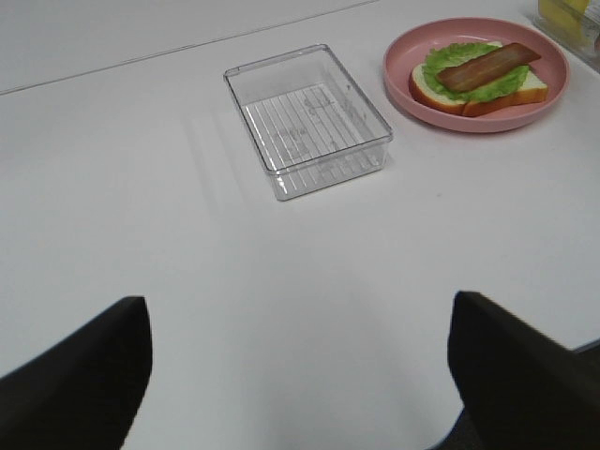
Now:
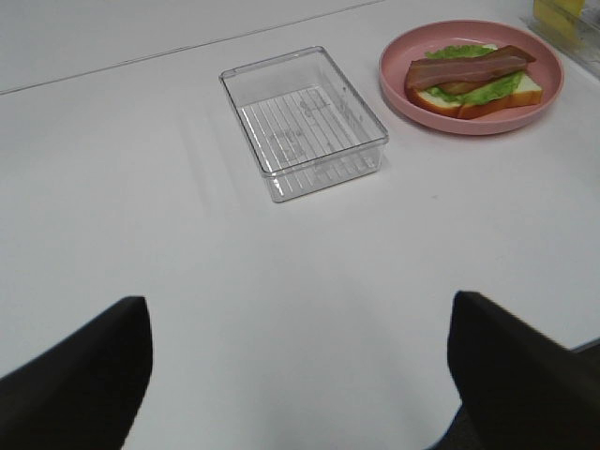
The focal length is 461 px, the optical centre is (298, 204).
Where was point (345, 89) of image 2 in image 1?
[349, 87]
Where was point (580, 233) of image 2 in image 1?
[586, 232]
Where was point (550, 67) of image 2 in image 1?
[556, 64]
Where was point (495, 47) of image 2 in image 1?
[500, 44]
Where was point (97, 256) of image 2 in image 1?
[102, 254]
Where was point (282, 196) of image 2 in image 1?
[286, 194]
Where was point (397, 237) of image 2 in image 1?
[402, 236]
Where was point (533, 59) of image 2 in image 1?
[539, 56]
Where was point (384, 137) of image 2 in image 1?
[389, 135]
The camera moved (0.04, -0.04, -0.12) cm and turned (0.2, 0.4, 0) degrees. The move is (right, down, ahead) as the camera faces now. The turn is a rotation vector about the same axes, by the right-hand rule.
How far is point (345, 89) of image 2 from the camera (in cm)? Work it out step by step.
Match in image 1: (349, 87)
Lens distortion: small
Corrected for the turn = (349, 87) rotated by (-0.2, -0.4, 0) degrees = (346, 89)
Disparity in x = 346 - 345 = 1 px, too small to triangulate
Depth ~ 52.6 cm
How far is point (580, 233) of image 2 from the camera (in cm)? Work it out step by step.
Match in image 1: (586, 232)
Lens distortion: small
Corrected for the turn = (586, 232) rotated by (-0.2, -0.4, 0) degrees = (582, 233)
Disparity in x = 582 - 580 = 2 px, too small to triangulate
Depth ~ 42.5 cm
